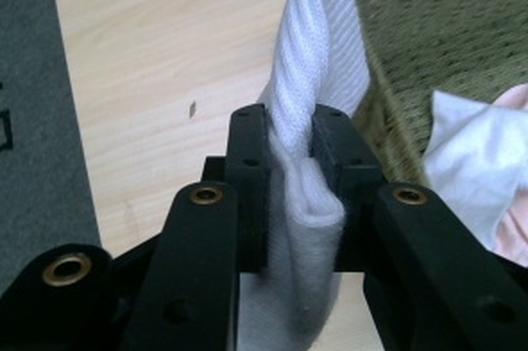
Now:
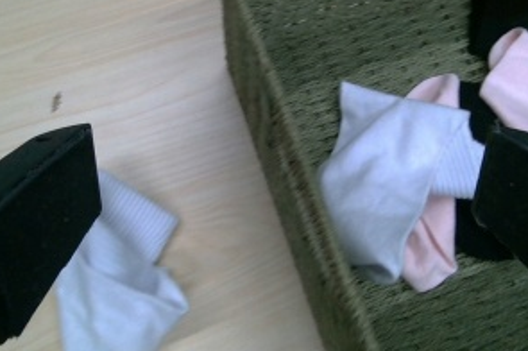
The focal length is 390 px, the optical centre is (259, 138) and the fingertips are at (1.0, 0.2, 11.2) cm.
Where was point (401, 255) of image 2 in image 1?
[492, 238]
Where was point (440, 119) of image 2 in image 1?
out of view
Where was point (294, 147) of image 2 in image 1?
[408, 148]
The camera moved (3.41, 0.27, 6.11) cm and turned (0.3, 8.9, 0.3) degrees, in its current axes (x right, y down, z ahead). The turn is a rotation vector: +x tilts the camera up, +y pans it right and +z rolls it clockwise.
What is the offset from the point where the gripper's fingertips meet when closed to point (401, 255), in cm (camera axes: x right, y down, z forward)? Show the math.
Same point in image 1: (492, 238)
Lens distortion: small
With the camera's turn undone = (492, 238) rotated by (-0.3, -8.9, -0.3) degrees = (417, 232)
Shift in y = 232 - 255 = -23 px
Pixels from centre = 232 - 138 = 94 px
Depth = (focal length * move down - pixels from centre * move ahead) / shift = (390 * 0.27 - 94 * 6.11) / (-23) = (105.3 - 574.34) / (-23) = -469.04 / (-23) = 20.4 cm
Right of the camera = (x - centre x) * depth / focal length = (401 - 259) * 20.4 / 390 = 7.4 cm
Down from the camera = (y - centre y) * depth / focal length = (255 - 138) * 20.4 / 390 = 6.1 cm
From the fingertips = (right, down, depth) - fingertips = (7.4, 6.1, 20.4) - (1.0, 0.2, 11.2) = (6.4, 5.9, 9.2) cm
Between the fingers? no
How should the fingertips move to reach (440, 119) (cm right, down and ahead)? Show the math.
Same point in image 1: out of view, so can't triangulate
Estimated depth ≈ 24.9 cm
Right of the camera = (x - centre x) * depth / focal length = (440 - 259) * 24.9 / 390 = 11.6 cm
Down from the camera = (y - centre y) * depth / focal length = (119 - 138) * 24.9 / 390 = -1.2 cm
From the fingertips = (right, down, depth) - fingertips = (11.6, -1.2, 24.9) - (1.0, 0.2, 11.2) = (10.6, -1.4, 13.7) cm
Between the fingers? no
